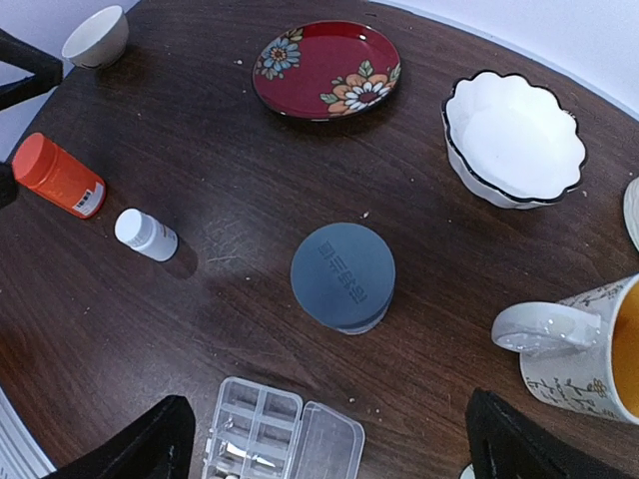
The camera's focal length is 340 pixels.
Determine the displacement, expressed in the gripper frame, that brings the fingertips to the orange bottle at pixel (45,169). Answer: Left 10.4 in, up 2.0 in and forward 7.1 in
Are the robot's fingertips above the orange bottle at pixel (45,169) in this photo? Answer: No
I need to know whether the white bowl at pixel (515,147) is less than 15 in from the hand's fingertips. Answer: Yes
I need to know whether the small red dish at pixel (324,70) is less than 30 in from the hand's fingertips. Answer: Yes
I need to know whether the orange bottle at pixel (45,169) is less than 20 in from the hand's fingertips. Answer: Yes
